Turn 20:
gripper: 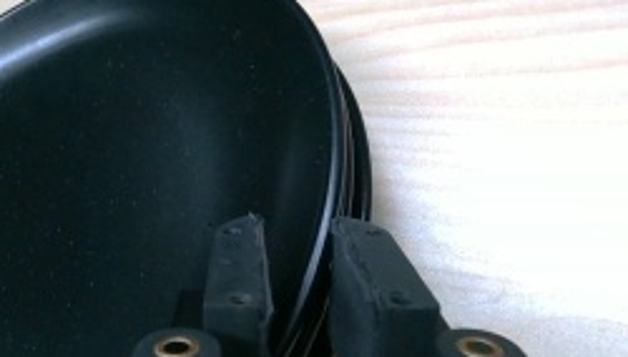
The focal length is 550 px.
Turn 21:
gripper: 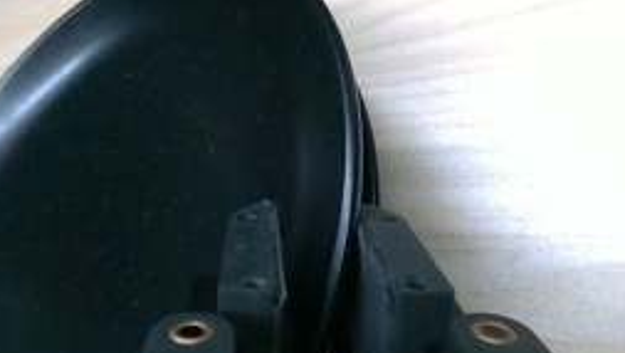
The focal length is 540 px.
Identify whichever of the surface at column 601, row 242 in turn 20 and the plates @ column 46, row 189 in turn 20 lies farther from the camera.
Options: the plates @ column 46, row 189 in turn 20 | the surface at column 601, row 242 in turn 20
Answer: the plates @ column 46, row 189 in turn 20
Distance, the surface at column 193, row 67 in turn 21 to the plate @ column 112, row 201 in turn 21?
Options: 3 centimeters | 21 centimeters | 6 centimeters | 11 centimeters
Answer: 6 centimeters
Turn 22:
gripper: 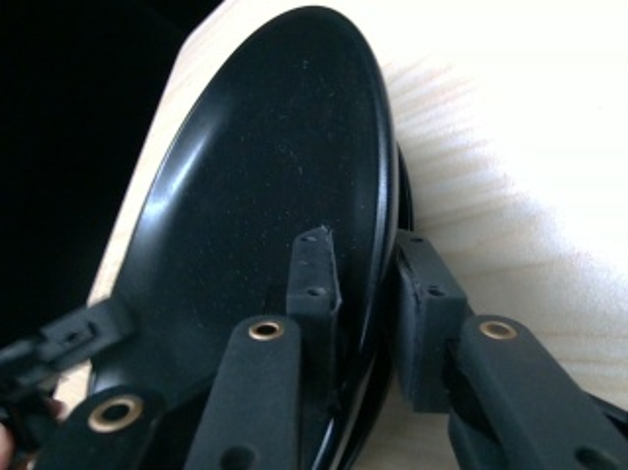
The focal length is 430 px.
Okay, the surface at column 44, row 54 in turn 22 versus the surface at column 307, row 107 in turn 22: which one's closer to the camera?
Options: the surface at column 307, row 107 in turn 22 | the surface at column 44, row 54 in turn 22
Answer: the surface at column 307, row 107 in turn 22
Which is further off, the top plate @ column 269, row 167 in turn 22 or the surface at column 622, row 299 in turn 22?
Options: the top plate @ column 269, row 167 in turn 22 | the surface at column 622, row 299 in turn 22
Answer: the top plate @ column 269, row 167 in turn 22
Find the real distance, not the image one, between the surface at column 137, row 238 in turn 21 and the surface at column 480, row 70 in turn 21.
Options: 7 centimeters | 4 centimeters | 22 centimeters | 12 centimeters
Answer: 12 centimeters
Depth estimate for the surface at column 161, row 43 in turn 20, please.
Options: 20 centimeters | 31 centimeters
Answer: 20 centimeters
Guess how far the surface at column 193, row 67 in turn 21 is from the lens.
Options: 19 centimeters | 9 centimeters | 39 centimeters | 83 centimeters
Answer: 19 centimeters
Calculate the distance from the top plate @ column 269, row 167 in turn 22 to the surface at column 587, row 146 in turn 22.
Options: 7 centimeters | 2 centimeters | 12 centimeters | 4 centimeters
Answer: 12 centimeters
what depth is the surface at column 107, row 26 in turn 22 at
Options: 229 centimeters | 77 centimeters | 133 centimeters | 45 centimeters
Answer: 133 centimeters
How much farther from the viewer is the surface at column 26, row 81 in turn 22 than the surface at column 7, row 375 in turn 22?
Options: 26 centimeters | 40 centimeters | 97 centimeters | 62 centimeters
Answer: 97 centimeters
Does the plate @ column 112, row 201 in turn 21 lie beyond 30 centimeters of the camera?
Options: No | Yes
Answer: No
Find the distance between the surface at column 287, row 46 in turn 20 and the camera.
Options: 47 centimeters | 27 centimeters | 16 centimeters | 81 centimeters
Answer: 16 centimeters
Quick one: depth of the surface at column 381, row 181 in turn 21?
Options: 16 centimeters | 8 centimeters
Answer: 16 centimeters
